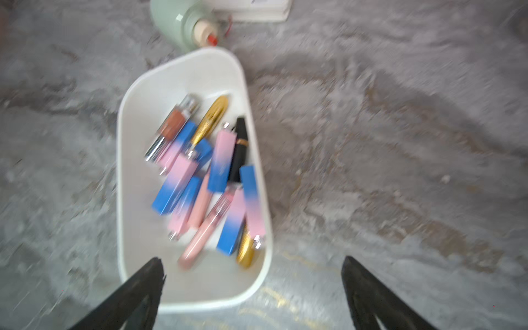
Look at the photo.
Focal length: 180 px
In image terms, the vertical direction the white storage box at (206, 73) must move to reach the gloss tube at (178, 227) is down.
To be horizontally centred in the photo, the gloss tube would need to move right.
